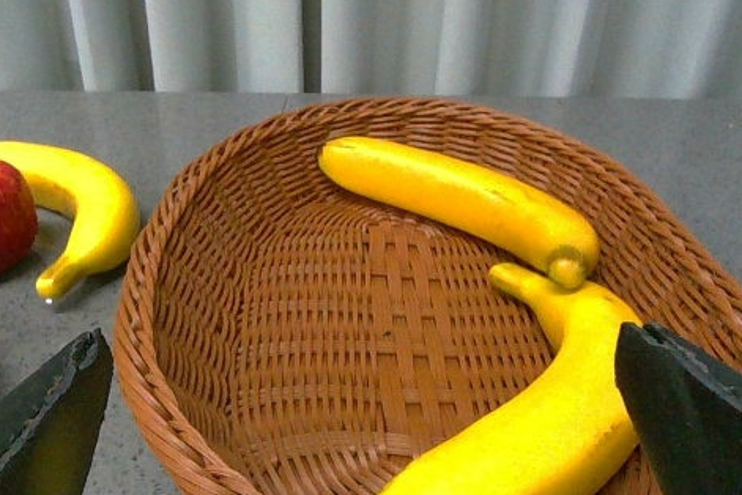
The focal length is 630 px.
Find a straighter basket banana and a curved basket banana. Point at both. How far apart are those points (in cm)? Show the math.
Straighter basket banana: pixel (459, 199), depth ≈ 36.6 cm
Curved basket banana: pixel (530, 448), depth ≈ 20.9 cm
Offset in the image plane ≈ 8.6 cm
Depth offset = 36.6 − 20.9 = 15.7 cm
Total distance = √(offset in the image plane² + depth offset²) = √(8.6² + 15.7²) = 17.9 cm
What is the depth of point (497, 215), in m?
0.349
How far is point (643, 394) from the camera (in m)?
0.093
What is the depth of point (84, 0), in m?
0.603
